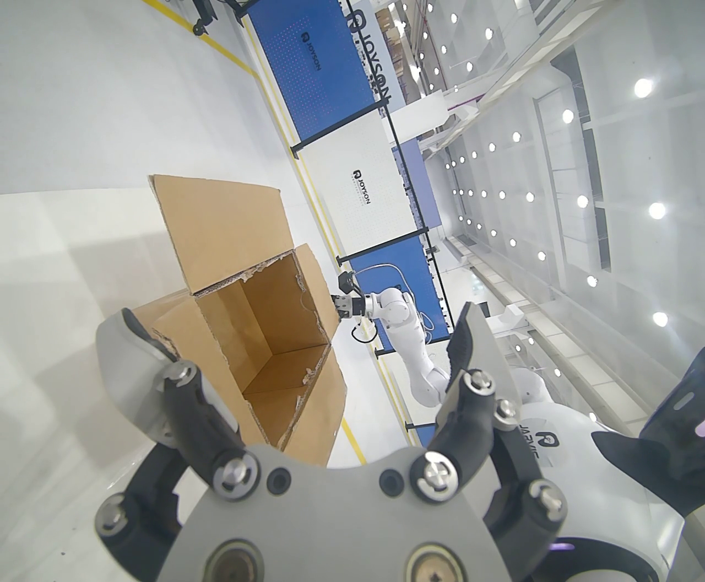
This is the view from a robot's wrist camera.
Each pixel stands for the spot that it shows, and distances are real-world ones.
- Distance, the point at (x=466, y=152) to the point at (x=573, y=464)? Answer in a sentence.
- The Euclidean distance from the point at (x=466, y=152) to the point at (x=573, y=464) measures 28.8 ft.
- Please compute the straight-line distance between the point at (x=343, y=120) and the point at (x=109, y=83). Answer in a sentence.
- The distance from the point at (x=343, y=120) to the point at (x=109, y=83) is 6.8 ft.
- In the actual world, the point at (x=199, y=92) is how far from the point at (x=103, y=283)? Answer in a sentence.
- The segment joining the point at (x=199, y=92) and the point at (x=103, y=283) has a length of 6.3 ft.
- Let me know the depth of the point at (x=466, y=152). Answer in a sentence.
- The picture puts the point at (x=466, y=152) at a depth of 23.8 ft.
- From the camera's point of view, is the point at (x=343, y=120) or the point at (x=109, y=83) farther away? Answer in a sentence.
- Of the point at (x=109, y=83) and the point at (x=343, y=120), the more distant from the viewpoint is the point at (x=343, y=120).
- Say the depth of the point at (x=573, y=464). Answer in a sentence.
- In this image, the depth of the point at (x=573, y=464) is roughly 1.2 ft.
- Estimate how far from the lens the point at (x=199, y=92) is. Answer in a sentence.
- From the viewpoint of this photo, the point at (x=199, y=92) is 5.4 ft away.
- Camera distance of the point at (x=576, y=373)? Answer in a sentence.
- The point at (x=576, y=373) has a depth from the camera of 16.8 ft.
